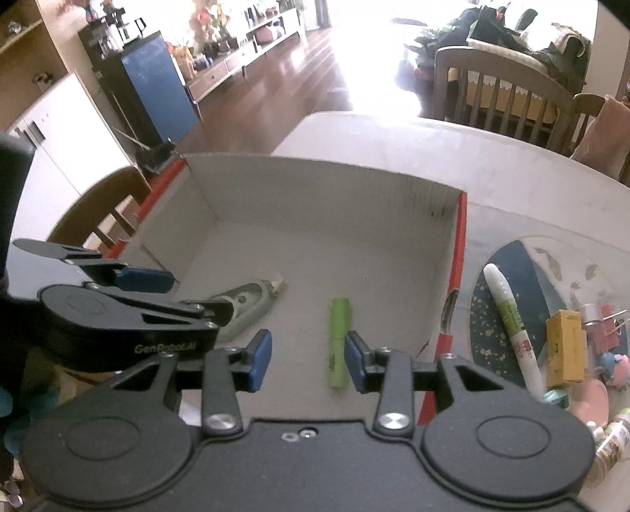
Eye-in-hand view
Is the gap between the camera and the white marker @ <511, 319> smaller than 10 cm? -> No.
Based on this photo, what's the distance between the point at <99, 129> and the white marker @ <511, 319>? -> 201.7 cm.
Checking: how far is the point at <327, 340> from my camera right now? -> 24.9 cm.
Which is farther away in this picture, the point at <99, 129> or the point at <225, 391>? -> The point at <99, 129>.
The point at <350, 196> — depth? -> 25.1 cm.
How far are the point at <225, 391> and the point at <350, 196> from each other? -> 21.5 cm.
